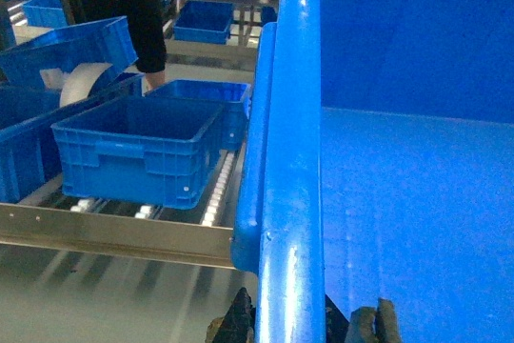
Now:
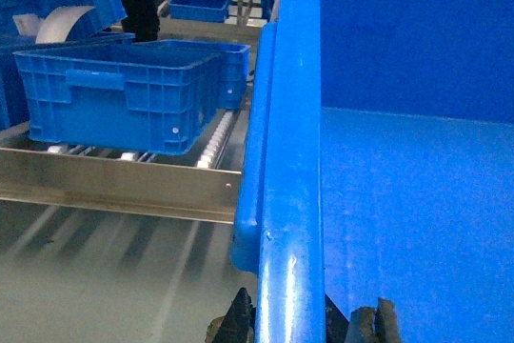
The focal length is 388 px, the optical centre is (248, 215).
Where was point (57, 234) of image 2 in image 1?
[81, 264]
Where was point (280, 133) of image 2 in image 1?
moved
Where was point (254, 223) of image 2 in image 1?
on the gripper
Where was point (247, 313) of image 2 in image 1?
on the gripper
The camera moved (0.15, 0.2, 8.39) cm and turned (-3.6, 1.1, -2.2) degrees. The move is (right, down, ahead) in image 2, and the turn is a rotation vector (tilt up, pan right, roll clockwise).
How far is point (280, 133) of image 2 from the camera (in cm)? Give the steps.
Same point in image 1: it moved, so can't triangulate
Depth by eye ≈ 10.6 cm
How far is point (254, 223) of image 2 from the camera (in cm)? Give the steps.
Same point in image 1: it moves with the camera, so can't triangulate
Depth by eye ≈ 9.5 cm
